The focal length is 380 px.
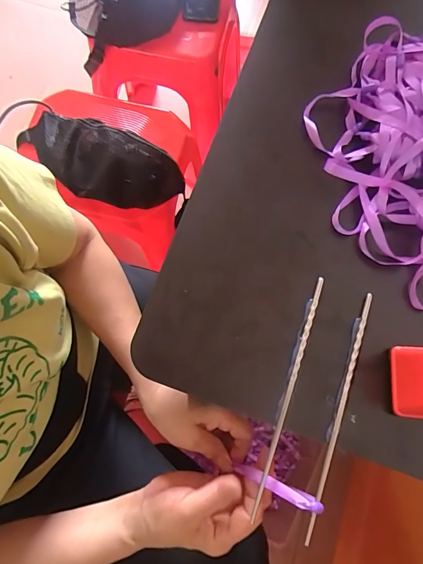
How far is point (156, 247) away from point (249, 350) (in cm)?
43.3

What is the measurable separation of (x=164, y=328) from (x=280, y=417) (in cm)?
13.3

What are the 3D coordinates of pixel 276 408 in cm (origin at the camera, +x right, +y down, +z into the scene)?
(5.8, 11.3, 33.6)

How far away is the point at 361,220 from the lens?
0.384 m

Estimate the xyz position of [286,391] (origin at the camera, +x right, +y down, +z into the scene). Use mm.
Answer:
(68, 100, 342)

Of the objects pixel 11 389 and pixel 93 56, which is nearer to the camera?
pixel 11 389

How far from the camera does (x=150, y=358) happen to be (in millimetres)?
350

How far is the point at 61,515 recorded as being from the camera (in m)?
0.384

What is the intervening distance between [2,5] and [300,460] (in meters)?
1.909

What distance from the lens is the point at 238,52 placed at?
45.97 inches

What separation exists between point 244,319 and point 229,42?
976mm

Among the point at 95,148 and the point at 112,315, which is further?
the point at 95,148

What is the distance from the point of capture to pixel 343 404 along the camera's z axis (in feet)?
1.111

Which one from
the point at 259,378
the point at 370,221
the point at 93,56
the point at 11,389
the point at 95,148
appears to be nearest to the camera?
the point at 11,389

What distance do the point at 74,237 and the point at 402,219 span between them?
1.125ft

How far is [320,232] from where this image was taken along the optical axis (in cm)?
38.7

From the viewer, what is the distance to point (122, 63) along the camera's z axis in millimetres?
843

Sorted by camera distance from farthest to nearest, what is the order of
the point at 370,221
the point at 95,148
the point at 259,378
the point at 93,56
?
the point at 93,56 > the point at 95,148 > the point at 370,221 > the point at 259,378

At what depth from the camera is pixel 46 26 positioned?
1.415 metres

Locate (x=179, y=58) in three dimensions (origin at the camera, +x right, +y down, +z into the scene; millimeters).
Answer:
(-69, -486, 816)

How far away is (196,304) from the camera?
362 millimetres

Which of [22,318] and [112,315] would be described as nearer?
[22,318]

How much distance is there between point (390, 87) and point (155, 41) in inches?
23.92
